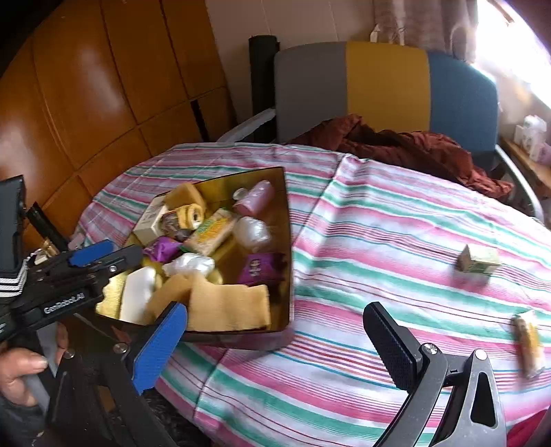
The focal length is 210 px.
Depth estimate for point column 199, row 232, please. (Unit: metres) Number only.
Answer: 0.313
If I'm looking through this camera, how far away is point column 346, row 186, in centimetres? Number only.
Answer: 37.6
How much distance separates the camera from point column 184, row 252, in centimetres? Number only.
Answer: 31.1
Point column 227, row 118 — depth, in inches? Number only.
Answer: 50.8
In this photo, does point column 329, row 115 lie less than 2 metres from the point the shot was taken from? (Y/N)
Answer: Y
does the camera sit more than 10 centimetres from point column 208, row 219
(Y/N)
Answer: Y
